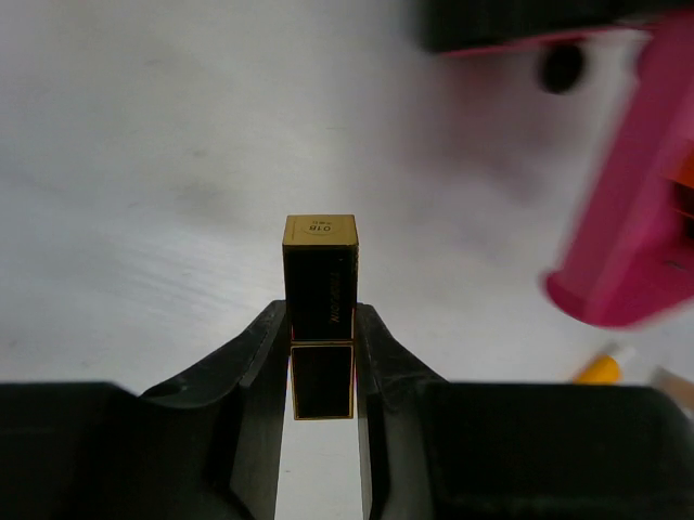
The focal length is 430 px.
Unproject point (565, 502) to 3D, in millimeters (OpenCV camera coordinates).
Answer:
(15, 16, 29)

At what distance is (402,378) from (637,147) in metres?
0.150

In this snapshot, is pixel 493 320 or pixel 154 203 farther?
pixel 493 320

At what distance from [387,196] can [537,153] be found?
0.136 meters

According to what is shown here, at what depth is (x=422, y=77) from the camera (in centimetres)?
26.6

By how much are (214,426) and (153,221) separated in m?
0.192

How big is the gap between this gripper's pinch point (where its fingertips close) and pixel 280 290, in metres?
0.123

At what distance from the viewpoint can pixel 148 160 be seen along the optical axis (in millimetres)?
215

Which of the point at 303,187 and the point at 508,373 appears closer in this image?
the point at 303,187

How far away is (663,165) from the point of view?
0.521ft

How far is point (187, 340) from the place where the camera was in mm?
252

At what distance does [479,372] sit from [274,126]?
0.901 feet

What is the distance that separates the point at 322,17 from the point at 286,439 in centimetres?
27.3

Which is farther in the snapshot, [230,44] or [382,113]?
[382,113]

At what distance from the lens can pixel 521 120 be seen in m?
0.311

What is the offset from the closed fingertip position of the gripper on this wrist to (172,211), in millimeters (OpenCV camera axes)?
(-84, -45, 78)

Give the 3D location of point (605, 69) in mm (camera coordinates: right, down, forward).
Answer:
(210, -153, 331)

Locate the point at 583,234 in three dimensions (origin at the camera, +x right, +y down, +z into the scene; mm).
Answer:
(113, -14, 195)

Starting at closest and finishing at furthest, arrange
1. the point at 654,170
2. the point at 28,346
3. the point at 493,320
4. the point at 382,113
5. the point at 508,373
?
the point at 654,170
the point at 28,346
the point at 382,113
the point at 493,320
the point at 508,373

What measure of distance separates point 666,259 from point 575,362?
23.5 cm

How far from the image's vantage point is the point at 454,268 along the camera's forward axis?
1.071ft

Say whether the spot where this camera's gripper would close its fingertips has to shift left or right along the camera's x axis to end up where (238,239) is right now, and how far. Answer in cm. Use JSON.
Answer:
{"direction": "left", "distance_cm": 5.3}

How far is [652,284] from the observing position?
218 millimetres

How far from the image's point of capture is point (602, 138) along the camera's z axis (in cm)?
35.3

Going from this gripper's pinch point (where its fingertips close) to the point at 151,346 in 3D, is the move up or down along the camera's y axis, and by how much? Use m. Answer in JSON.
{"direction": "down", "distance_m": 0.030}

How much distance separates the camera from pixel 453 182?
301 mm

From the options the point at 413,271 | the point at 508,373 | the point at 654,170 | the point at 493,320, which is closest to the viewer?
the point at 654,170
